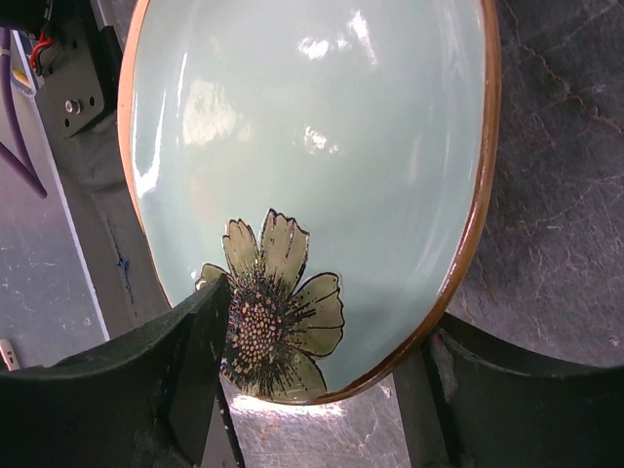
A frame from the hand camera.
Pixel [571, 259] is 0.0 cm above the table.
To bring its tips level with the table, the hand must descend 4.2 cm.
